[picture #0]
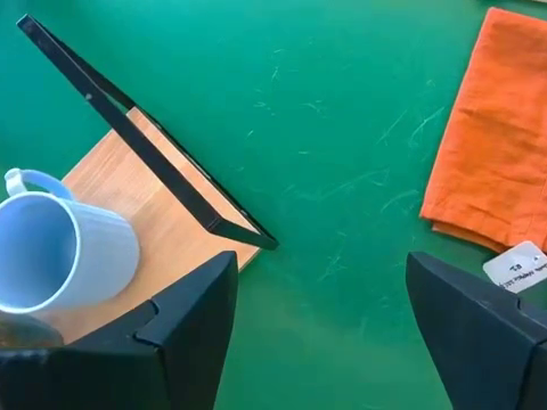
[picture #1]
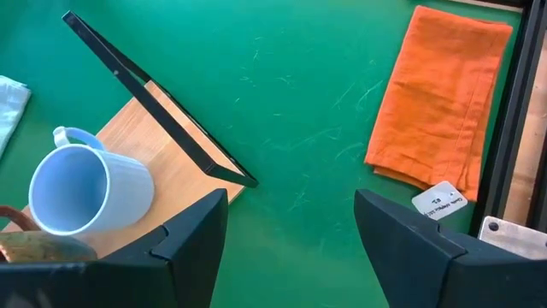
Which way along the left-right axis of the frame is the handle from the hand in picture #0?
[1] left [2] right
1
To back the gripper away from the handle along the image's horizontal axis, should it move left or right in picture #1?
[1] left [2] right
2
